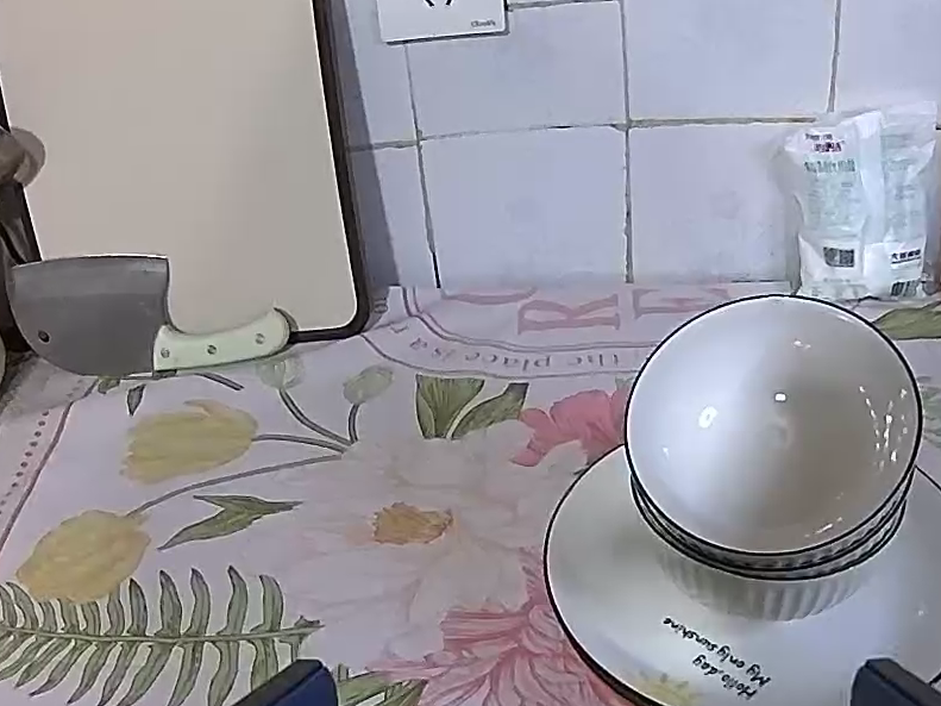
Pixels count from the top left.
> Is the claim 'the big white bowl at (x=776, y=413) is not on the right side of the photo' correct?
No
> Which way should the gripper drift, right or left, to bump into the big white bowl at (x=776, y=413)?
Right
